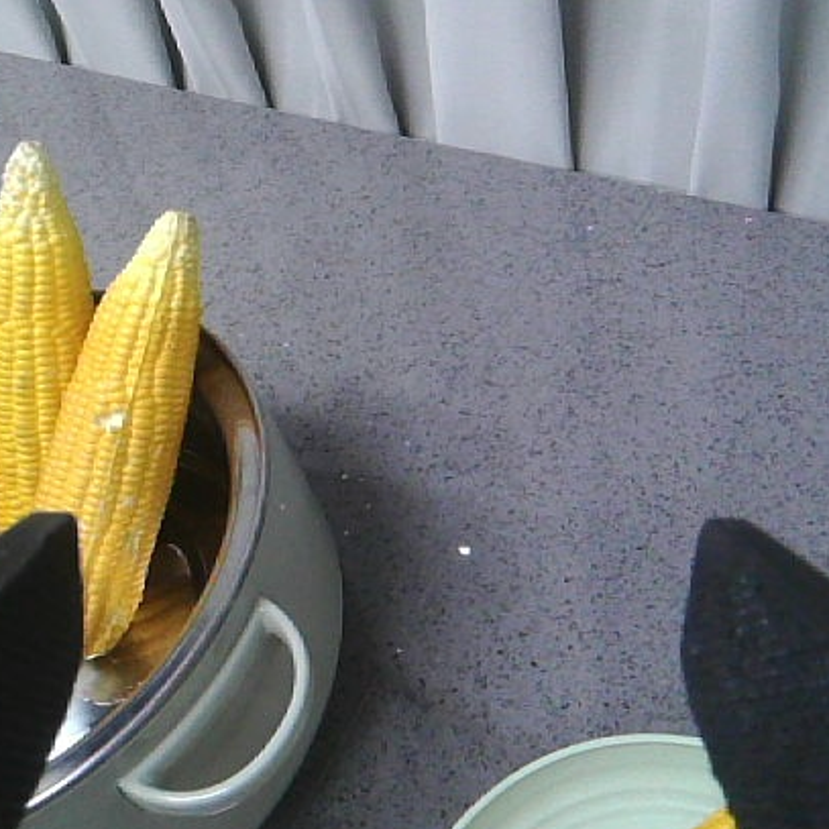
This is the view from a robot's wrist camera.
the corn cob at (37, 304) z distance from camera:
39.3cm.
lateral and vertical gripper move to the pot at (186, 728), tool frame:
Left 6.3cm, then down 15.6cm.
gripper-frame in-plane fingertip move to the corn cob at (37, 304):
Left 13.6cm, then down 5.8cm.
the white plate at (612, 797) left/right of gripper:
Right.
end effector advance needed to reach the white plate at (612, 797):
19.1cm.
